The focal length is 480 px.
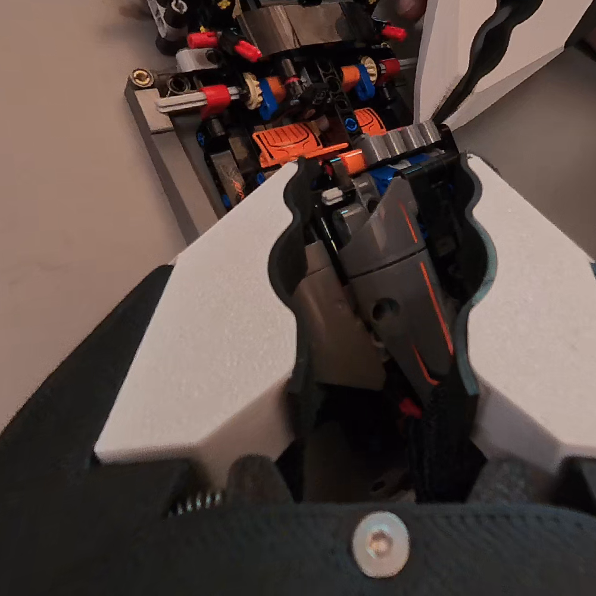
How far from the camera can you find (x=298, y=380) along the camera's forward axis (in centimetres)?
7.6

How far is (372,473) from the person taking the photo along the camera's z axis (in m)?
0.18

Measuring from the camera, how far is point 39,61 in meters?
0.16

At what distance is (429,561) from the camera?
5.2 cm

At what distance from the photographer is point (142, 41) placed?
176mm

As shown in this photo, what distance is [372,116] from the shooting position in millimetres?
172
